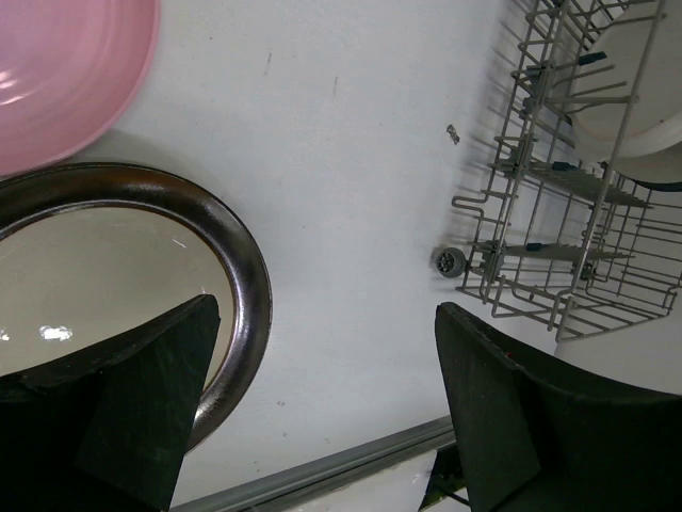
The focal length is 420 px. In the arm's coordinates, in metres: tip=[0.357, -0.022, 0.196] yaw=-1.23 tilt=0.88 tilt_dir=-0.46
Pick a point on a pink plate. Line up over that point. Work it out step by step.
Pink plate: at (75, 56)
Where the gripper would land: (164, 224)
Error right in the image ≈ -0.032 m
Error up in the image ≈ 0.097 m
Image right, in the arm's axes = (cos(yaw), sin(yaw)) = (cos(-1.23), sin(-1.23)) = (0.334, -0.942)
Image up, in the arm's axes = (-sin(yaw), cos(yaw)) = (0.942, 0.334)
Move = error right × image right + error up × image up = -0.032 × (0.334, -0.942) + 0.097 × (0.942, 0.334) = (0.081, 0.063) m
Goal = tip + move = (0.357, -0.022) + (0.081, 0.063) = (0.438, 0.041) m
Distance to move = √(0.081² + 0.063²) = 0.103 m
Already lined up (within 0.02 m)? 0.103 ≥ 0.02, so no
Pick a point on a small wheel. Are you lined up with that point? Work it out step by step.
Small wheel: at (451, 260)
Where the gripper would land: (164, 224)
Error right in the image ≈ 0.308 m
Error up in the image ≈ -0.088 m
Image right, in the arm's axes = (cos(yaw), sin(yaw)) = (cos(-1.23), sin(-1.23)) = (0.334, -0.942)
Image up, in the arm's axes = (-sin(yaw), cos(yaw)) = (0.942, 0.334)
Move = error right × image right + error up × image up = 0.308 × (0.334, -0.942) + (-0.088) × (0.942, 0.334) = (0.020, -0.320) m
Goal = tip + move = (0.357, -0.022) + (0.020, -0.320) = (0.377, -0.342) m
Distance to move = √(0.020² + (-0.320)²) = 0.321 m
Lined up (within 0.02 m)? 0.321 ≥ 0.02, so no
